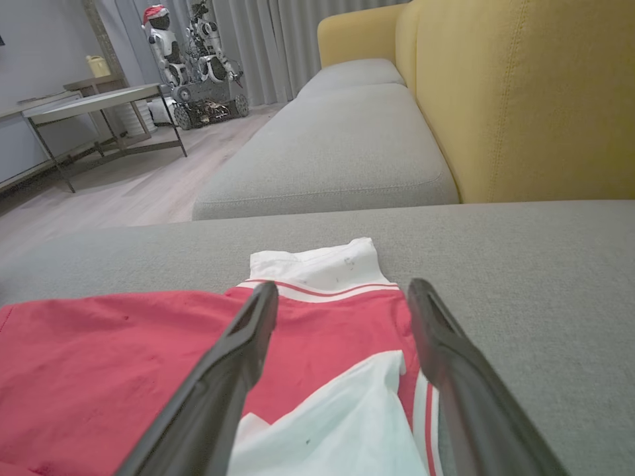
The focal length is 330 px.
> Next: point (411, 166) or point (169, 236), which is closer to the camera?
Point (169, 236).
> How far into the scene is point (329, 452), counting from the camera?
17.1 centimeters.
> In this picture, how far from the camera is point (59, 268)?
46.8 centimeters.
